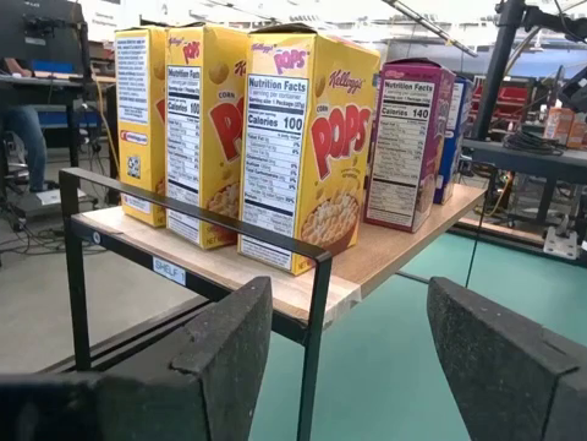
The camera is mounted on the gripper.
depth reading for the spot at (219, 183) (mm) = 229
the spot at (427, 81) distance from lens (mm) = 269
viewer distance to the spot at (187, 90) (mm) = 217
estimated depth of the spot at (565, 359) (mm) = 60
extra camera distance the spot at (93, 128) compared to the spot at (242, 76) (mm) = 4193
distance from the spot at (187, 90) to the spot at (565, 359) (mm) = 208
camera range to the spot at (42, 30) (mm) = 3250
